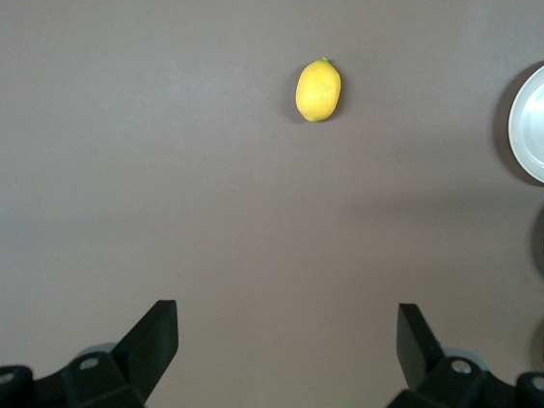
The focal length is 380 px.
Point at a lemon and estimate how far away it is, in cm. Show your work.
Location: (318, 90)
Edge pixels: (318, 60), (318, 120)
Apparent span = 120 − 60 = 60 px
True span ≈ 8.4 cm
Distance from the camera = focal length × true span / apparent span = 380 × 8.4 / 60 = 53.2 cm
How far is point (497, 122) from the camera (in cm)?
57.5
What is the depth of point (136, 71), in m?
0.573
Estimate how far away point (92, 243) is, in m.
0.620
